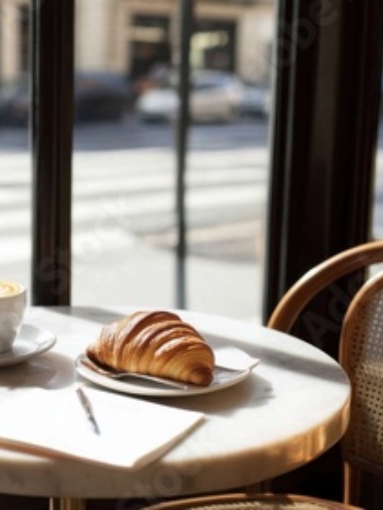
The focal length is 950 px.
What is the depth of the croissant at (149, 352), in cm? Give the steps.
Edges: (87, 347), (215, 368)
Actual span across the line of sight ≈ 15.0 cm
Span in the image = √((215 - 87)² + (368 - 347)²) = 130 px
Distance = focal length · actual span / span in the image = 950 · 15.0 / 130 = 109.6 cm
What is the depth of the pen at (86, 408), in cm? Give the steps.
Edges: (78, 387), (99, 435)
Actual span across the line of sight ≈ 5.7 cm
Span in the image = √((99 - 78)² + (435 - 387)²) = 52 px
Distance = focal length · actual span / span in the image = 950 · 5.7 / 52 = 104.1 cm
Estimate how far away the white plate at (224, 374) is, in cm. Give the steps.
Edges: (75, 369), (259, 362)
Actual span across the line of sight ≈ 21.3 cm
Span in the image = √((259 - 75)² + (369 - 362)²) = 184 px
Distance = focal length · actual span / span in the image = 950 · 21.3 / 184 = 110.0 cm
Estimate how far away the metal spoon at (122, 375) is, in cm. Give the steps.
Edges: (79, 357), (189, 389)
Actual span across the line of sight ≈ 13.4 cm
Span in the image = √((189 - 79)² + (389 - 357)²) = 115 px
Distance = focal length · actual span / span in the image = 950 · 13.4 / 115 = 110.7 cm
